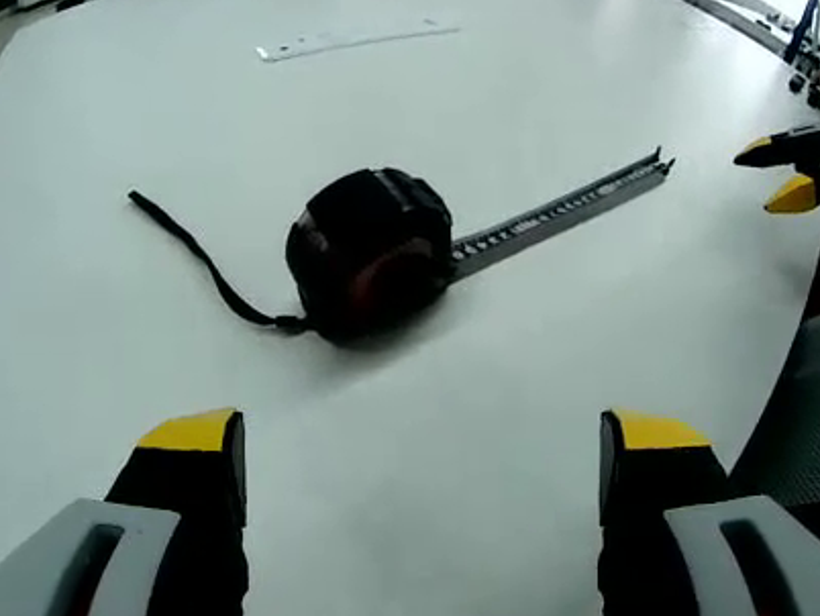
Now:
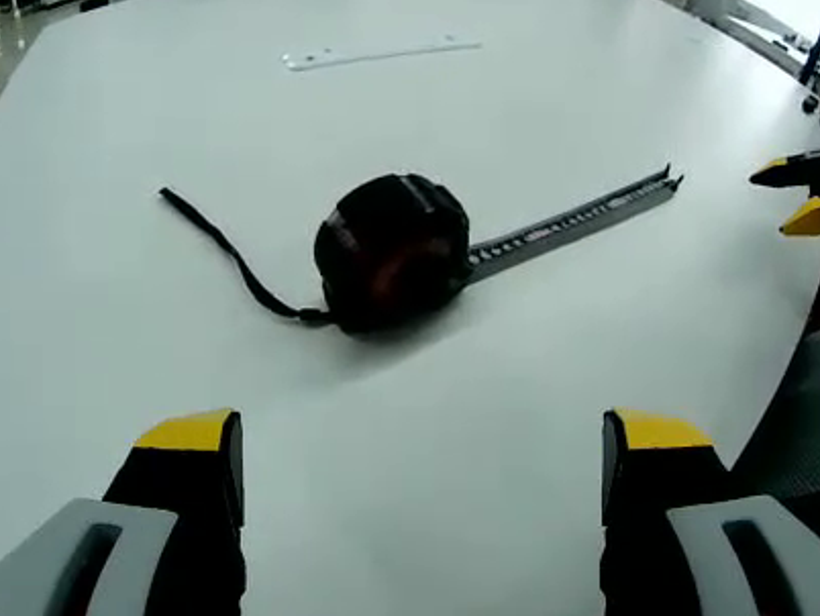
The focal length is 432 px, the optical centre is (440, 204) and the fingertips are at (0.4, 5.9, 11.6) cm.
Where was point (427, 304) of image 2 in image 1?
[411, 306]
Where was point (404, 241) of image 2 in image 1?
[382, 242]
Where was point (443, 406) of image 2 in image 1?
[434, 411]
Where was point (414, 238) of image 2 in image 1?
[392, 239]
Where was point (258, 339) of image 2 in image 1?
[234, 346]
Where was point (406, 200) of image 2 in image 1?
[382, 198]
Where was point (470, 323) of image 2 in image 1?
[458, 321]
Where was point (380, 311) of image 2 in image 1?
[360, 315]
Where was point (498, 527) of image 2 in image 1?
[495, 534]
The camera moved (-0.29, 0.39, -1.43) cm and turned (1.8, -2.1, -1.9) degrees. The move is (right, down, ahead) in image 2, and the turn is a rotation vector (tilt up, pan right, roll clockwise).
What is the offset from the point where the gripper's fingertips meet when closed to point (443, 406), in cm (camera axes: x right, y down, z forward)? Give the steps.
In image 1: (434, 411)
Lens distortion: noticeable, but triangulation still works here
With the camera's turn undone = (434, 411) rotated by (-1.8, 2.1, 1.9) degrees = (443, 428)
Shift in y = 428 − 406 = 22 px
Pixels from centre = 428 − 204 = 224 px
Depth = (focal length × move down − pixels from centre × move ahead) ÷ shift = (432 × 0.39 − 224 × (-1.43)) ÷ 22 = (168.48 − (-320.32)) ÷ 22 = 488.8 ÷ 22 = 22.2 cm
Right of the camera ≈ 0.2 cm
Down from the camera ≈ 11.3 cm
Offset = (right, down, depth) − fingertips = (0.2, 11.3, 22.2) − (0.4, 5.9, 11.6) = (-0.2, 5.4, 10.6) cm
Is that point where the fingertips would close? no
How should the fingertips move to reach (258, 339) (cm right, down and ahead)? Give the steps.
In image 1: (234, 346)
Lens distortion: too large to triangulate
Depth ≈ 22.8 cm
Right of the camera ≈ -10.7 cm
Down from the camera ≈ 7.9 cm
Offset = (right, down, depth) − fingertips = (-10.7, 7.9, 22.8) − (0.4, 5.9, 11.6) = (-11.1, 2.0, 11.2) cm
Is that point where the fingertips would close? no
